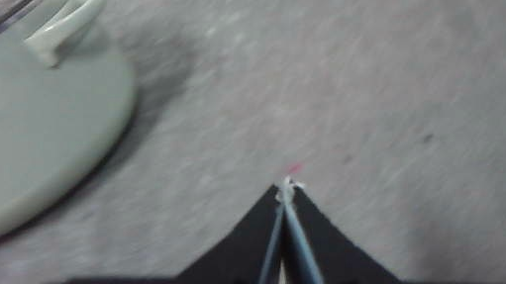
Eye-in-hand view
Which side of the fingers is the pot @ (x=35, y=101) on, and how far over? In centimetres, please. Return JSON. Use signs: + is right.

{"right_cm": -17.2}

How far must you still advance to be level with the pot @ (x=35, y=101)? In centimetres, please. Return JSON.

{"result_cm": 17.2}

